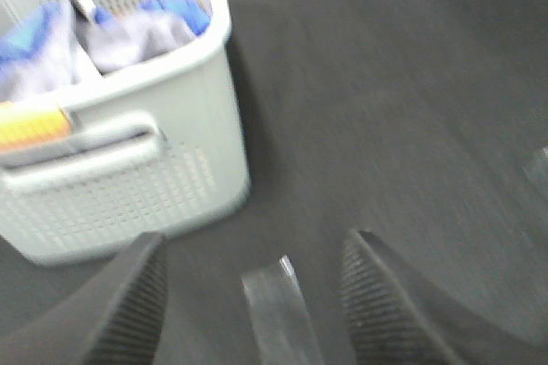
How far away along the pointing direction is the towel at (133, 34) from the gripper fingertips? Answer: 39.9 centimetres.
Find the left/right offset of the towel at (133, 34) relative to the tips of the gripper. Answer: Left by 12.1 centimetres.
